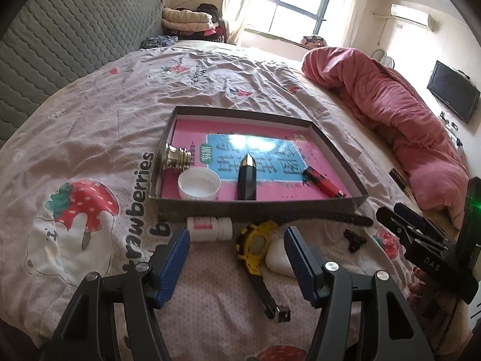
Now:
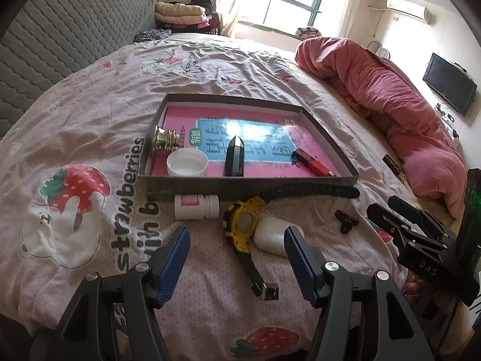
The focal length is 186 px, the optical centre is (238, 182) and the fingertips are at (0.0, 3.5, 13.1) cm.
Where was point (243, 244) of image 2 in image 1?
[255, 267]
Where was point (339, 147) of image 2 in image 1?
[347, 163]
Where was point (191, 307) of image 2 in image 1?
[204, 328]
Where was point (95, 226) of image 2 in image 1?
[105, 247]
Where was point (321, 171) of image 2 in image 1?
[331, 190]
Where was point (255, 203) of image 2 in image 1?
[267, 226]
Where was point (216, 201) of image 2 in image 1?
[229, 224]
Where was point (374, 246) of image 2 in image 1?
[380, 264]
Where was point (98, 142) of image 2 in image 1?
[105, 156]
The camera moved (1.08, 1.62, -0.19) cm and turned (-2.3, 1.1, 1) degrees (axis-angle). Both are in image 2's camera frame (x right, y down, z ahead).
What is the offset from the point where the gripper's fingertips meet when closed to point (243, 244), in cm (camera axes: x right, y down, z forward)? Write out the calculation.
Same point in image 1: (255, 267)
Lens distortion: too large to triangulate
Depth ≈ 18.6 cm
Right of the camera ≈ 0.5 cm
Down from the camera ≈ 6.5 cm
Offset = (right, down, depth) − fingertips = (0.5, 6.5, 18.6) − (0.0, 3.5, 13.1) = (0.5, 3.0, 5.5) cm
Between the fingers? no
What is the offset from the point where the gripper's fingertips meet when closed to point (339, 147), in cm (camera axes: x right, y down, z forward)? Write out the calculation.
Same point in image 1: (347, 163)
Lens distortion: too large to triangulate
Depth ≈ 29.1 cm
Right of the camera ≈ 17.8 cm
Down from the camera ≈ -6.1 cm
Offset = (right, down, depth) − fingertips = (17.8, -6.1, 29.1) − (0.0, 3.5, 13.1) = (17.8, -9.6, 16.0) cm
Between the fingers? no
